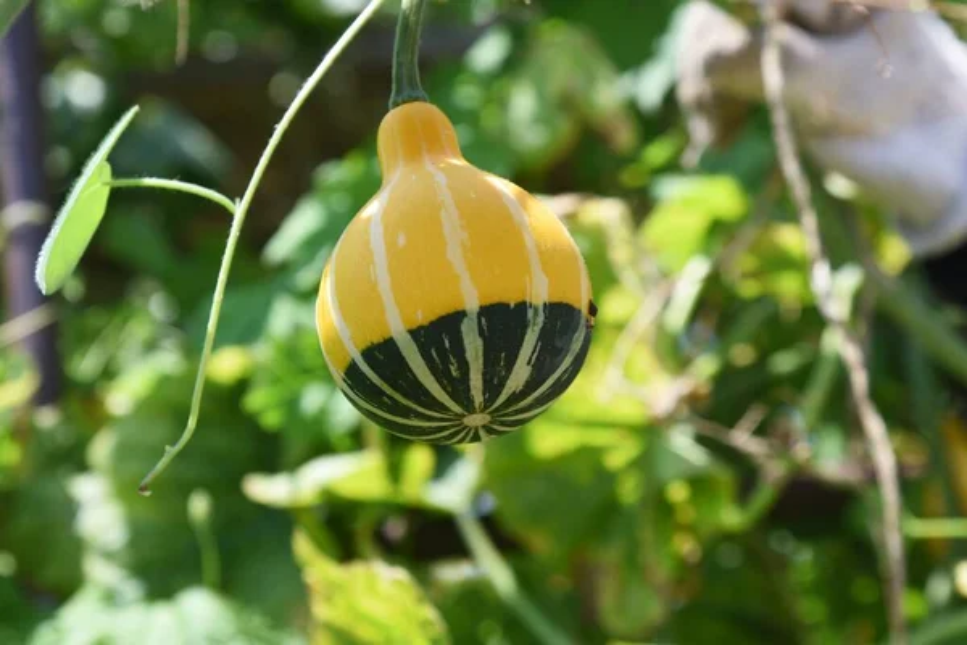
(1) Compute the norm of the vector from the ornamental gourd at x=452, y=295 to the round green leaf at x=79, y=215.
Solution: about 11 centimeters
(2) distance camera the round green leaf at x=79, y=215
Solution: about 57 centimeters
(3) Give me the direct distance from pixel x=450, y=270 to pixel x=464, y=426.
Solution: about 6 centimeters
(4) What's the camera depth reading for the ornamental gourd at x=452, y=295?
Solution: about 58 centimeters
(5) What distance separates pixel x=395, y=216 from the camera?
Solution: about 59 centimeters
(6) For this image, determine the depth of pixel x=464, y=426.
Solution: about 61 centimeters
